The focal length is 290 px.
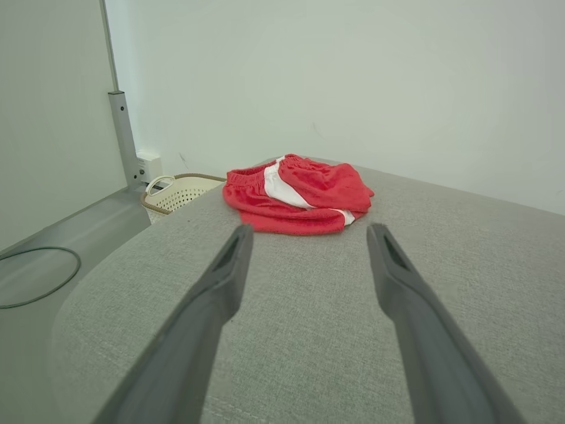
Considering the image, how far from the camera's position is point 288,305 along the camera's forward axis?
251 millimetres

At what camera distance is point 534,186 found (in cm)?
55.5

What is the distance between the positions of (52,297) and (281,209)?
644 mm

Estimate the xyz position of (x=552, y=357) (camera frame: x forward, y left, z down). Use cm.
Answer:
(20.1, -20.9, 11.3)

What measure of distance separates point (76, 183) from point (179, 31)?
1.598ft

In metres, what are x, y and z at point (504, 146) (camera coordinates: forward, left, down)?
(0.550, -0.457, -0.136)

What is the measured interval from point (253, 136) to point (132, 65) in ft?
1.43

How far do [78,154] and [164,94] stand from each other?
283 millimetres

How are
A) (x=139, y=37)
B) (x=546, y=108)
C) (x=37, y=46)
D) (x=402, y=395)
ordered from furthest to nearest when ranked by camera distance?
(x=139, y=37) → (x=37, y=46) → (x=546, y=108) → (x=402, y=395)

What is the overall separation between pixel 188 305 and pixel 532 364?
0.862ft

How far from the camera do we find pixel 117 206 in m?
1.00

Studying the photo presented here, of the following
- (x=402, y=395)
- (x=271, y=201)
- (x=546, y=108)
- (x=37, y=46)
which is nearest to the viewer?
(x=402, y=395)

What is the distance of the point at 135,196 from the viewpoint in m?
1.04

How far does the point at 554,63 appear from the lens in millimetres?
463

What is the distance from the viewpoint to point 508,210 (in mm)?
396

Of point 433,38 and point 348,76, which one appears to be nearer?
point 433,38

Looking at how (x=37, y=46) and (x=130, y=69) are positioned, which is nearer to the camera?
(x=37, y=46)

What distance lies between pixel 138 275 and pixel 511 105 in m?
0.69

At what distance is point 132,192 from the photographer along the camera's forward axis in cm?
103.0

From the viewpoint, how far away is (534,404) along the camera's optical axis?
17.8 cm

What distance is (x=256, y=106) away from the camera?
75.0cm

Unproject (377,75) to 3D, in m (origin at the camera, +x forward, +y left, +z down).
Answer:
(0.600, -0.204, -0.297)

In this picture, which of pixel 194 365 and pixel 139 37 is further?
pixel 139 37
